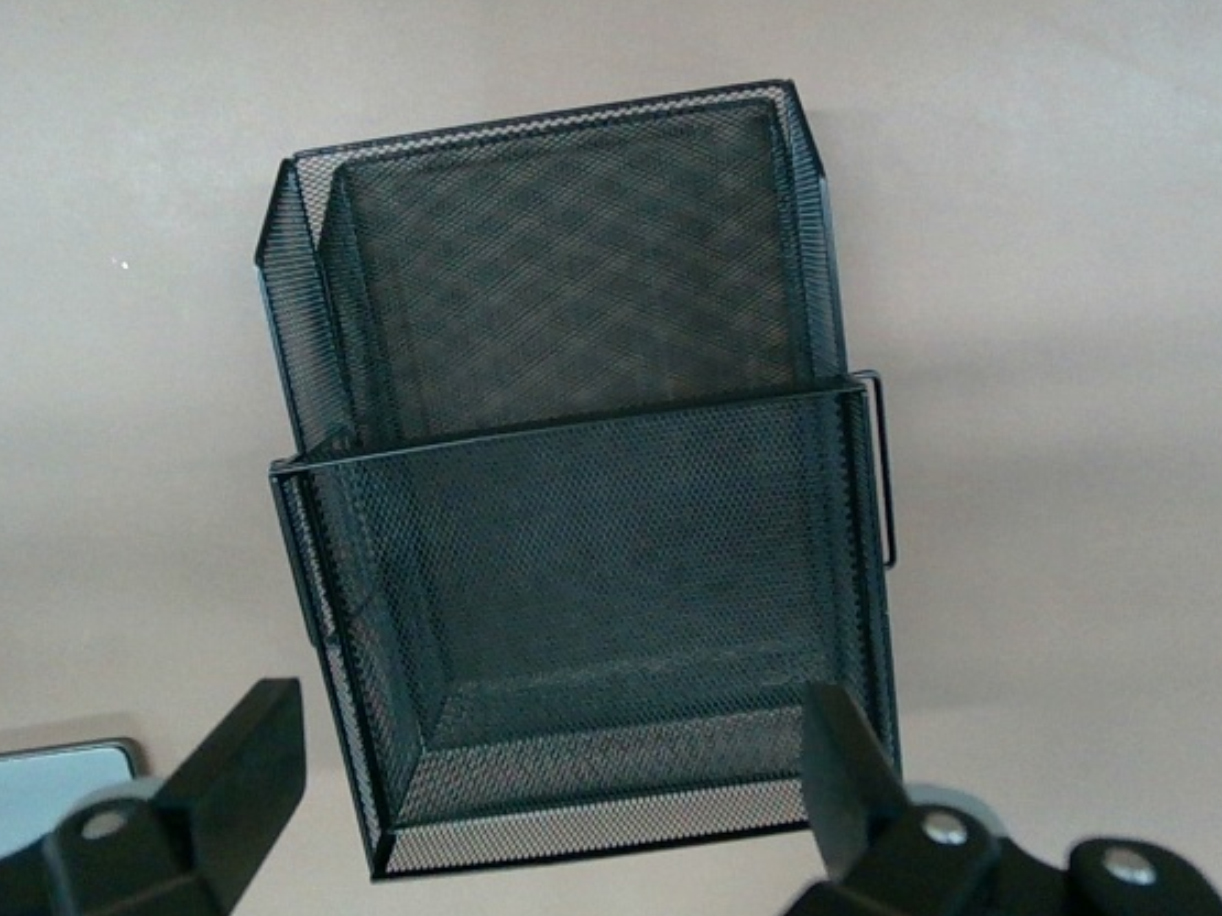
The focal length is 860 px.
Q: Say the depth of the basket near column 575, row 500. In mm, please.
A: 505 mm
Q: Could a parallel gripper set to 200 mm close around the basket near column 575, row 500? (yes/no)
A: No
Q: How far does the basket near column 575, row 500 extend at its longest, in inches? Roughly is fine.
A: 15 in
